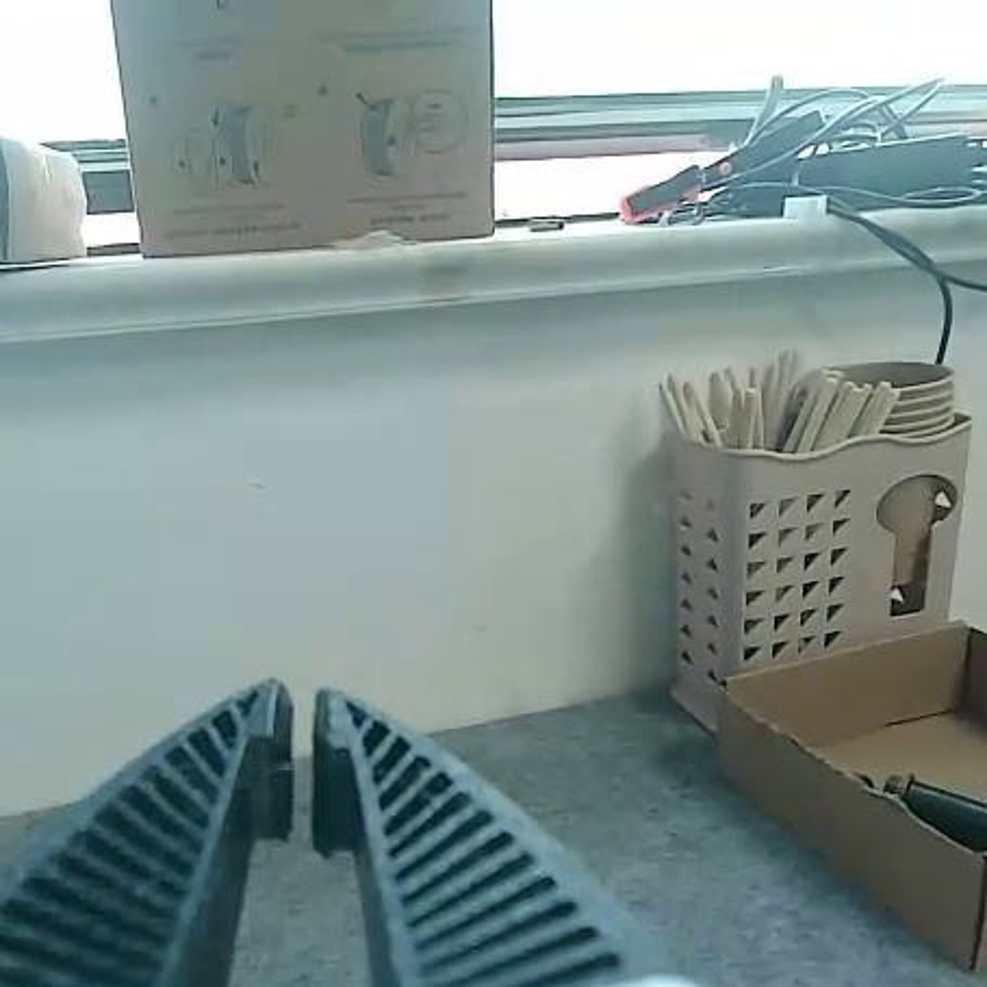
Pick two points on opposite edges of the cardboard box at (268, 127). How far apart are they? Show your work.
Physical span ≈ 16.2 cm
Edges: (126, 127), (491, 127)
Apparent span = 491 − 126 = 365 px
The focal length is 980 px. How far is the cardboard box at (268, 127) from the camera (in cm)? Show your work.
Depth = focal length × physical span / apparent span = 980 × 16.2 / 365 = 43.5 cm
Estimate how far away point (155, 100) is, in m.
0.417
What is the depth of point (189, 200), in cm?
43.3
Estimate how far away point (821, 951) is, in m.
0.378
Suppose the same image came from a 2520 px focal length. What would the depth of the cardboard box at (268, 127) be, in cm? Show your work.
Depth = focal length × physical span / apparent span = 2520 × 16.2 / 365 = 111.8 cm
